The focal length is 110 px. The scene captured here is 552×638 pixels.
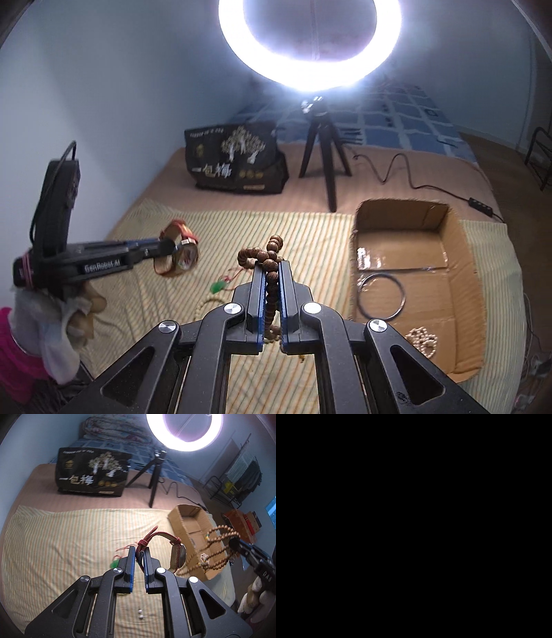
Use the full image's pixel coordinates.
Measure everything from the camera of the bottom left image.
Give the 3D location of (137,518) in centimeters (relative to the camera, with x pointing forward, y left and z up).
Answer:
(32.8, 0.3, 1.3)

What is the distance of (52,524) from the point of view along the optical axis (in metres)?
0.219

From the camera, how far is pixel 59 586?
0.504ft

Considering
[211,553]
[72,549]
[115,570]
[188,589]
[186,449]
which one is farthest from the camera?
[211,553]

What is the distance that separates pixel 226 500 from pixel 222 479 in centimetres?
79.7

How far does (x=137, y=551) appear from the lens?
0.370 ft

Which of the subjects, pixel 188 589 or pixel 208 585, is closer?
pixel 188 589

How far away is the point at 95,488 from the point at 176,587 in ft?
1.080

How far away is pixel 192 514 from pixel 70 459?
50.3cm

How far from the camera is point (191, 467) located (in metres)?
1.625

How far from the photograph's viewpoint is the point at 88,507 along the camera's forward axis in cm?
29.6

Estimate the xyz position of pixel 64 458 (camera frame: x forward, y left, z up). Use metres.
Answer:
(0.214, 0.216, 0.191)

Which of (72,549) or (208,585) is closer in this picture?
(72,549)

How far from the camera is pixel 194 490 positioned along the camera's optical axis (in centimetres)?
65.0

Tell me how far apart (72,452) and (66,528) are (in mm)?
222

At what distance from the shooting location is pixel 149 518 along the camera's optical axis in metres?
0.346

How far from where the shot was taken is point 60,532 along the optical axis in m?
0.219
